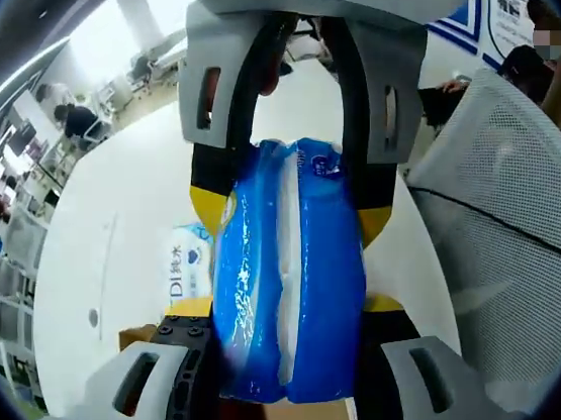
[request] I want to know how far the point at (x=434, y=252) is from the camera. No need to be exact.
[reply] Somewhere near 9 inches.
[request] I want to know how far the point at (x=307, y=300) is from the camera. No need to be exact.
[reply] Somewhere near 3 inches.
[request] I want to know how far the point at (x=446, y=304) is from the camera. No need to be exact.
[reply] Somewhere near 7 inches.
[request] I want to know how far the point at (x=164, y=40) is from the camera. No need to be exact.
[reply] Somewhere near 108 inches.
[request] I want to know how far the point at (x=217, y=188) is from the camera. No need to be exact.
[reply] Somewhere near 4 inches.
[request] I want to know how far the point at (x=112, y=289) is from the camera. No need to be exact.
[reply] Somewhere near 11 inches.
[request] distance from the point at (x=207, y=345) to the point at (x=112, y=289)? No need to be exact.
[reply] It's about 15 inches.
